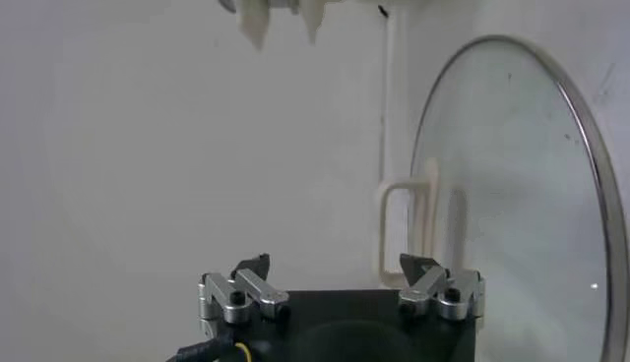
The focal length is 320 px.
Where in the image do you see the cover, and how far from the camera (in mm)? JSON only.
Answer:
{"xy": [512, 197], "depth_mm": 191}

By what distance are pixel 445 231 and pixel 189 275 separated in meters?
0.538

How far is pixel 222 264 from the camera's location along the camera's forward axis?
2.074ft

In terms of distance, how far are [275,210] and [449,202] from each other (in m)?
0.401

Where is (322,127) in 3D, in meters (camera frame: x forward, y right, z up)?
(0.602, 0.008, 0.105)

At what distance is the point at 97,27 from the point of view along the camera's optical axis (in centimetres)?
58.5

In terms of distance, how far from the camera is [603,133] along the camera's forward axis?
5.13 inches

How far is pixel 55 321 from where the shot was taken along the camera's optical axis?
0.635 metres

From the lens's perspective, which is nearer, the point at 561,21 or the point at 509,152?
the point at 561,21

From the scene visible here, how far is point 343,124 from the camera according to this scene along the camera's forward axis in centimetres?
60.1

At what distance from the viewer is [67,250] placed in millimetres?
624

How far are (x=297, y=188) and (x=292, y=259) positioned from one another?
0.458 feet

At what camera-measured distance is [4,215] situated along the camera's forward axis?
2.009 feet

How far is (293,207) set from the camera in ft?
2.034

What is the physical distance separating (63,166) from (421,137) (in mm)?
650

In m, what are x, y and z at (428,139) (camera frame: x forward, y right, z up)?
(0.334, 0.114, 0.046)

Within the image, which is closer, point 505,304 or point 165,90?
point 505,304

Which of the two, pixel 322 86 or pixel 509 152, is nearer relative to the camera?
pixel 509 152
